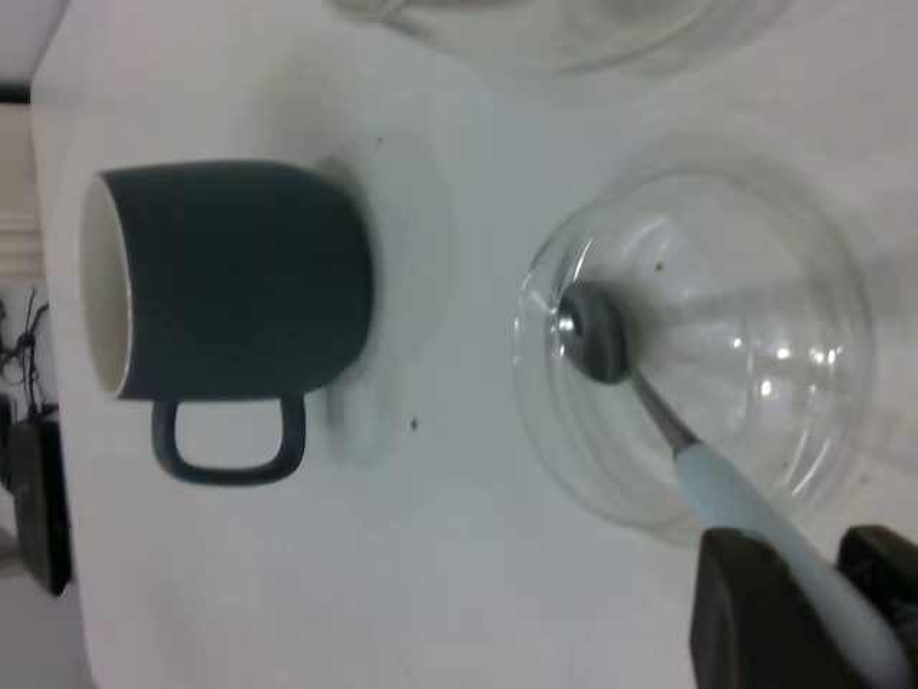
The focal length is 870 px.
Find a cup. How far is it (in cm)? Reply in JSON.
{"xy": [227, 272], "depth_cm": 28.5}
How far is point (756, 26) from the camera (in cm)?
18.2
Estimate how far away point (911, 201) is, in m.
0.16
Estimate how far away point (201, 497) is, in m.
0.51
